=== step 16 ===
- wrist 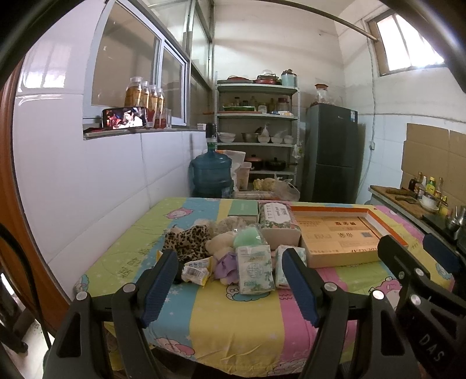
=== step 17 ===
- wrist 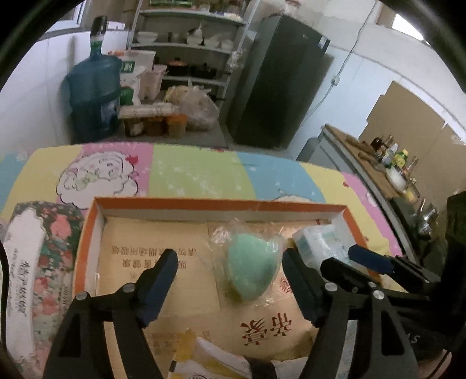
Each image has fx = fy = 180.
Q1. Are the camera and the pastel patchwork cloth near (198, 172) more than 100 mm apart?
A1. Yes

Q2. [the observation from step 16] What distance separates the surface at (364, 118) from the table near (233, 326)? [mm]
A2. 2530 mm

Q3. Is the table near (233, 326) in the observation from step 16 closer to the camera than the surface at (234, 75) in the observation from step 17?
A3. Yes

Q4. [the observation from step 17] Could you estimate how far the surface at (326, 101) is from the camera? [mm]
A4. 1406 mm

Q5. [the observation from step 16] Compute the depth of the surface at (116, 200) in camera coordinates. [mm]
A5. 404 mm

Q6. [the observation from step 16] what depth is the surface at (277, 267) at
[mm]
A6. 273 mm

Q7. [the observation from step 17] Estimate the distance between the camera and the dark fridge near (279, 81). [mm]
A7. 1334 mm

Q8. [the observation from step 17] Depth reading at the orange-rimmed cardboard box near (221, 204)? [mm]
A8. 158 mm

